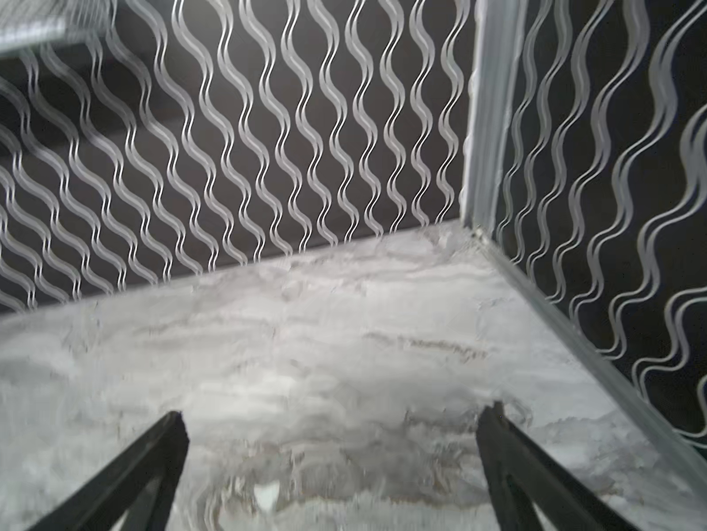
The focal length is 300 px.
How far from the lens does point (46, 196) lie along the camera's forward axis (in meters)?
0.408

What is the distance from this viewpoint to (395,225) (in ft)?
1.697

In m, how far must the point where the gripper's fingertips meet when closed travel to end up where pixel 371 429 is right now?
0.189

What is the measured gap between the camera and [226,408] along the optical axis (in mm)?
290

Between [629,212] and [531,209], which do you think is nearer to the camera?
[629,212]

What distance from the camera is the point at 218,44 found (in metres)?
0.349

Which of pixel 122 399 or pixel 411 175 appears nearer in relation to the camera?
pixel 122 399

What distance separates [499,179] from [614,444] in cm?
33.6

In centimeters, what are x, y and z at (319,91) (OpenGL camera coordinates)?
(-4.7, 22.0, -39.3)

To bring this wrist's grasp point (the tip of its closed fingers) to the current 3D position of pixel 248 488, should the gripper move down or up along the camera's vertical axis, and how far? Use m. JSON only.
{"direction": "down", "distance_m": 0.120}

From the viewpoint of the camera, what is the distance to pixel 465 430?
255mm

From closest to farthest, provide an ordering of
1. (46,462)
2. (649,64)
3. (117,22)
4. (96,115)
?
1. (649,64)
2. (46,462)
3. (117,22)
4. (96,115)

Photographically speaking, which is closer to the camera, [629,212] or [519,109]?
[629,212]

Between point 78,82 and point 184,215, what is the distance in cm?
19.6

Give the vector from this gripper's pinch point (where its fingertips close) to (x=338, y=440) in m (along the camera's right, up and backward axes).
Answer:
(-0.006, -0.092, -0.163)

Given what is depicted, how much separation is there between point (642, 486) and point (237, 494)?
0.949ft

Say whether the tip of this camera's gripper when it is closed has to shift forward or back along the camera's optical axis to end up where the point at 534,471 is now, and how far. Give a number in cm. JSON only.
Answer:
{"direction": "back", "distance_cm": 2.1}

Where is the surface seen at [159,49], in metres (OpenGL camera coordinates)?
(-0.240, 0.250, -0.343)

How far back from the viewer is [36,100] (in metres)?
0.348

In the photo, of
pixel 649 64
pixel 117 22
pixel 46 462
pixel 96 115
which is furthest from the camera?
pixel 96 115

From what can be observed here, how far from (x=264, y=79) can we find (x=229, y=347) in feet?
1.061

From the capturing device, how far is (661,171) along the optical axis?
24.2 centimetres

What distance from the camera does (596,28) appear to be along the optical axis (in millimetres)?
265

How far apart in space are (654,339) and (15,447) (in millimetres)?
613

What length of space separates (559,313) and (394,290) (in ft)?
0.677

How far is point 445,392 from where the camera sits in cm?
28.2

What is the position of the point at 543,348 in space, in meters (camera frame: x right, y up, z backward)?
(0.183, -0.075, -0.304)
